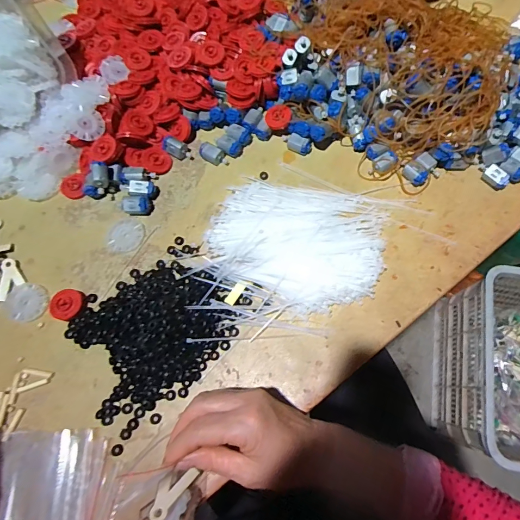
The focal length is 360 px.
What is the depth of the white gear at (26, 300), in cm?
38.0
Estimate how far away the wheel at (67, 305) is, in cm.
37.8
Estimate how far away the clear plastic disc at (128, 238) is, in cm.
40.5
